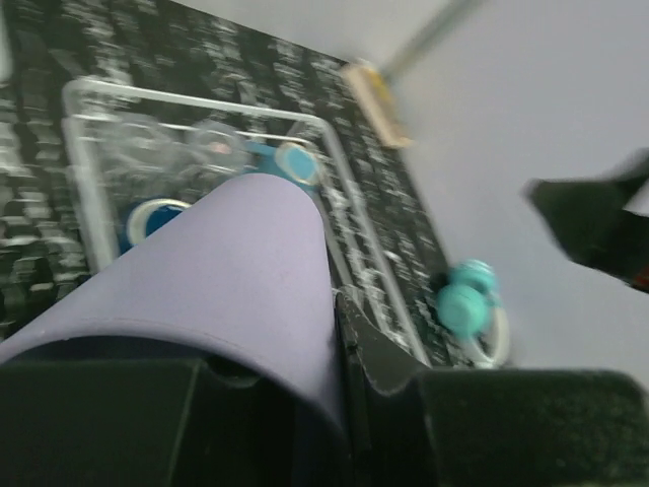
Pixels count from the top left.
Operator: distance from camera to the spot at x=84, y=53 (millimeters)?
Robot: approximately 479 mm
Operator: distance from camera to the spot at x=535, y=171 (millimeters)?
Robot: approximately 761 mm
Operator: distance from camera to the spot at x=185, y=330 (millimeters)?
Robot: approximately 70 mm
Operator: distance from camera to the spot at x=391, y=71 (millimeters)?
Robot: approximately 954 mm
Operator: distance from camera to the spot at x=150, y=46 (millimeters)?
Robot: approximately 551 mm
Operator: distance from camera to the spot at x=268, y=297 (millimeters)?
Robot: approximately 90 mm
